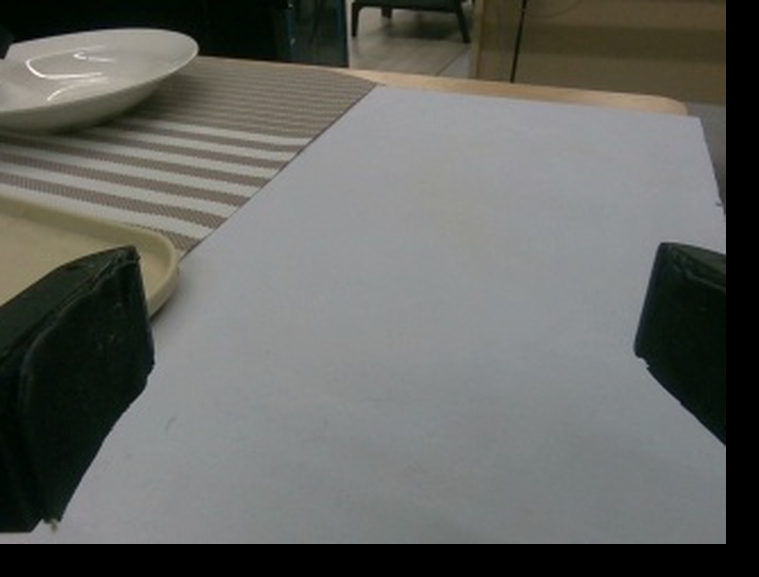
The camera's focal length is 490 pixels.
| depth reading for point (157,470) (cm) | 15.0 |
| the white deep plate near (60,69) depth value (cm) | 44.0 |
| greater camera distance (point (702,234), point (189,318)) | point (702,234) |
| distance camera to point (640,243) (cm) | 23.1 |
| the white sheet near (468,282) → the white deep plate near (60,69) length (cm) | 43.6 |
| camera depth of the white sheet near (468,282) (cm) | 21.4 |
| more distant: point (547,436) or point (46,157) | point (46,157) |
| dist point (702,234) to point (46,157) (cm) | 39.5 |
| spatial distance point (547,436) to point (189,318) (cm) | 14.3 |
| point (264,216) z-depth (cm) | 26.4 |
